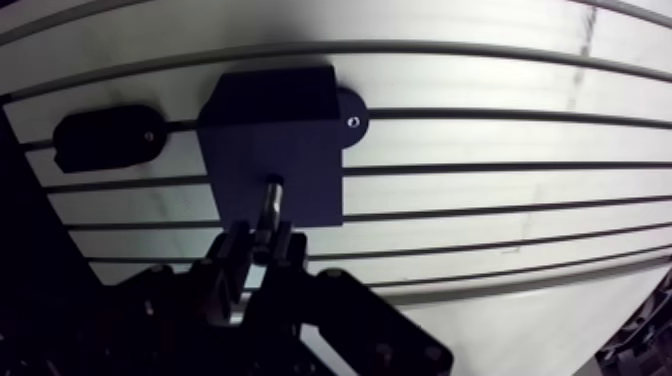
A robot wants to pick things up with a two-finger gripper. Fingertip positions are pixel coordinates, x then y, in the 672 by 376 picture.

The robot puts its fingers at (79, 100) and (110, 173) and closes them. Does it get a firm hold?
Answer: Yes

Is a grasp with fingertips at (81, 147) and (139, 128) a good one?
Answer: No

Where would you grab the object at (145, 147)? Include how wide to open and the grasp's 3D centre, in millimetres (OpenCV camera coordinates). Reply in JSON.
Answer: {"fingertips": [[91, 94], [126, 175]], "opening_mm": 76, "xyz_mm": [-171, -47, 256]}

